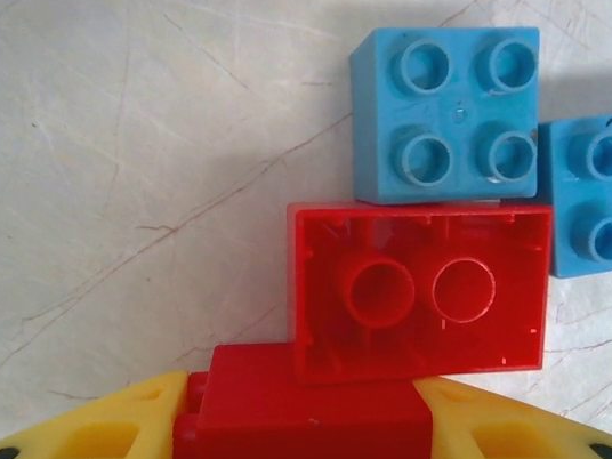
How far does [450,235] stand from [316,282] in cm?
2.6

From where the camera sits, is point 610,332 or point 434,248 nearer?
point 434,248

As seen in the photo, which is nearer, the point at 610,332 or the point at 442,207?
the point at 442,207

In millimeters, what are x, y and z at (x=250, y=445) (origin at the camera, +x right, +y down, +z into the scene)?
(-9, 35, 71)

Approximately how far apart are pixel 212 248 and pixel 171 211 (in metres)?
0.01

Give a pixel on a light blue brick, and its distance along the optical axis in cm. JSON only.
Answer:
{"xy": [448, 114], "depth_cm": 8.2}

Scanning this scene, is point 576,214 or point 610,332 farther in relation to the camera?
point 610,332

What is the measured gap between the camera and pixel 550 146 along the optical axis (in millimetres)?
87

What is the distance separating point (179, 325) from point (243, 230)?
2.6cm

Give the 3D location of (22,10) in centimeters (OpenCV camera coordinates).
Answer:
(-5.7, -4.4, 8.8)

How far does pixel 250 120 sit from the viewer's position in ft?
0.32

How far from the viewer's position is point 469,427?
2.70 inches

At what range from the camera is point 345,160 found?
0.328 feet

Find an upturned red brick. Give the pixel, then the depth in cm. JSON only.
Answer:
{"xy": [419, 291], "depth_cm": 8.4}

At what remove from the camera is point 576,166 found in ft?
0.28

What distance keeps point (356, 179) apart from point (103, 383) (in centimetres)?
7.2

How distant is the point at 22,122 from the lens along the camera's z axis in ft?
0.30

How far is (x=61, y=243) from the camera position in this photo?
0.09 metres

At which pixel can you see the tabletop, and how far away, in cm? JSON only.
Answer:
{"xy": [111, 126], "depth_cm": 9.3}

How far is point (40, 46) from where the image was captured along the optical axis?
0.09m
